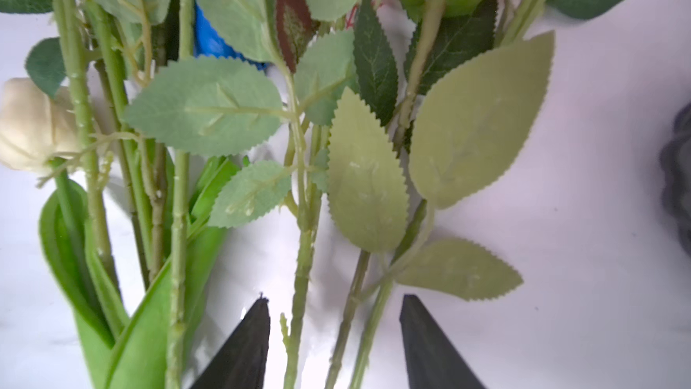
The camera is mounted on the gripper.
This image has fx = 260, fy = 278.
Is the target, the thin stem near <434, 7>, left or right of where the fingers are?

right

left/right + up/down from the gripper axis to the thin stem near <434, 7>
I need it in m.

right by 0.033; up by 0.094

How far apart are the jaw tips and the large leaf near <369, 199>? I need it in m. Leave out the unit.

0.042

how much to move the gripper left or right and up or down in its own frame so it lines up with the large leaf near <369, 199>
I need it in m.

right by 0.012; up by 0.037

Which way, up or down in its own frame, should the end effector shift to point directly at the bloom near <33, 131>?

up

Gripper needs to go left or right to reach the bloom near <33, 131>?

left

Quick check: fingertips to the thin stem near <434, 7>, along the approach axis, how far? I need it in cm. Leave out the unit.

3.8

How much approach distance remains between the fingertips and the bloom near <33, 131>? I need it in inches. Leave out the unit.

1.6

